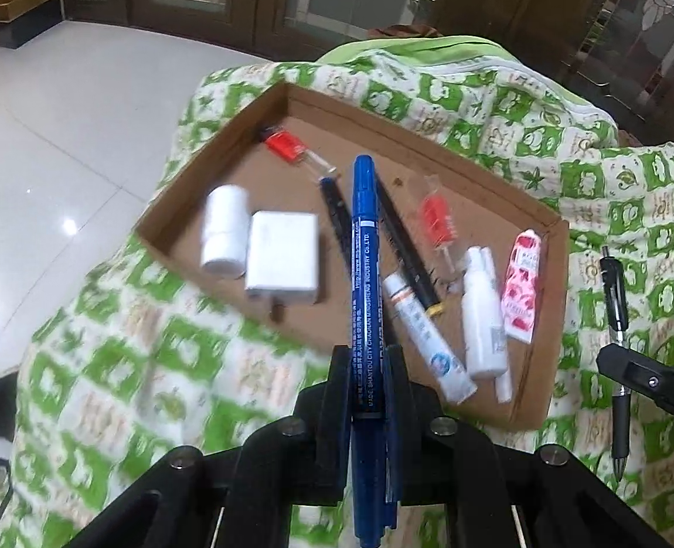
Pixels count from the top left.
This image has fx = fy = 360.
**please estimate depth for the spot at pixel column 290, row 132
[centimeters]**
31.8 cm.

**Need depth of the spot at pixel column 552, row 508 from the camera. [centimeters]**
4.9 cm.

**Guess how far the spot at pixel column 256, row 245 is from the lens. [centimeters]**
22.8 cm.

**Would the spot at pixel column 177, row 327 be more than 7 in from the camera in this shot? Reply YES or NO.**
YES.

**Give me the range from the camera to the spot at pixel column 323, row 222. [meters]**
0.275 m.

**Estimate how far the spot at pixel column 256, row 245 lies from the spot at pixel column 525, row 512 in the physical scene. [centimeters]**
20.5 cm.

